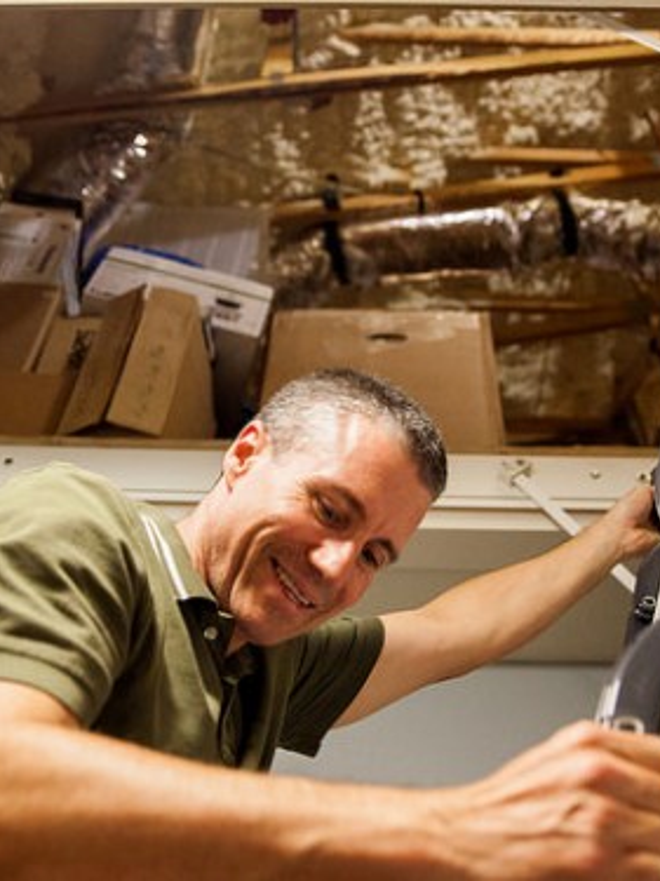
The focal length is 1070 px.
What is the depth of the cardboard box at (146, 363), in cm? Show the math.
Endpoints: (57, 425), (216, 425)
Real span ≈ 28.7 cm
Apparent span = 216 - 57 = 159 px
Distance from the camera = focal length * real span / apparent span = 1070 * 28.7 / 159 = 193.1 cm
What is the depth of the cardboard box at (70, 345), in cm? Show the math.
Endpoints: (33, 369), (100, 319)
Real span ≈ 15.7 cm
Apparent span = sqrt((100 - 33)^2 + (369 - 319)^2) = 84 px
Distance from the camera = focal length * real span / apparent span = 1070 * 15.7 / 84 = 200.0 cm
